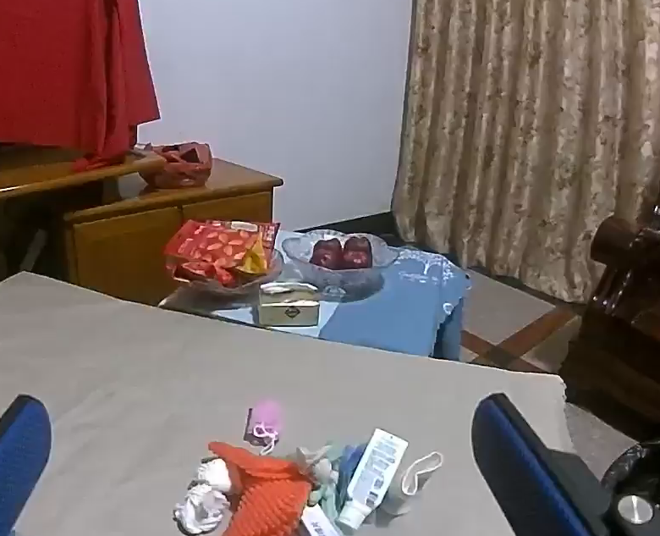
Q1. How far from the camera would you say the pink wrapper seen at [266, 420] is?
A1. Roughly 72.5 cm from the viewpoint.

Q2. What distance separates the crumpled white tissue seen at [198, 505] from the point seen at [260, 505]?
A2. 9.2 cm

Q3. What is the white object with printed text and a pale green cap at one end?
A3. It is a squeeze tube, like those used for cream or toothpaste.

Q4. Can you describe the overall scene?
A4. A room is seen over a flat grey-beige surface with a small pile of mixed items on it, and dark gripper fingers with blue inner faces show at the sides. Behind it, a low table with a blue cover holds bowls and a tissue box. A wooden cabinet, a red cloth, a pale wall and a floral curtain fill the background.

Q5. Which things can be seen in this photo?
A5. There is a pile of small items including an orange textured cloth, a white tube and crumpled white material, with a bowl of dark red fruit, a tissue box, a wooden cabinet and a patterned curtain behind.

